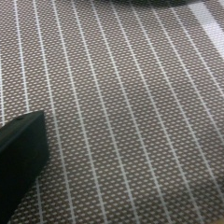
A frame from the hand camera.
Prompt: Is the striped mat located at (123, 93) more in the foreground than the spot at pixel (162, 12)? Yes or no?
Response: yes

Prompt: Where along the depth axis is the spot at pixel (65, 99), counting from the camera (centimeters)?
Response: 11.1 cm

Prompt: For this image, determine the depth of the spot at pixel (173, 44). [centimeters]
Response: 12.3 cm

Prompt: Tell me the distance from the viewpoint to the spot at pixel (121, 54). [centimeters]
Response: 12.2 cm

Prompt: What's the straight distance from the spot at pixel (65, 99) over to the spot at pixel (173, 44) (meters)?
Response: 0.074 m

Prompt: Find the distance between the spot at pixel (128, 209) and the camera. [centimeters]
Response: 8.6 cm

